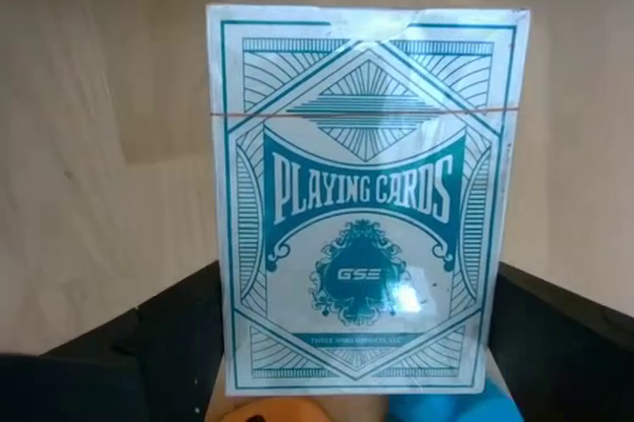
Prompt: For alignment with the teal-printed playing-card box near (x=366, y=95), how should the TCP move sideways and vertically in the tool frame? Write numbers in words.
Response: right by zero centimetres, then up by five centimetres

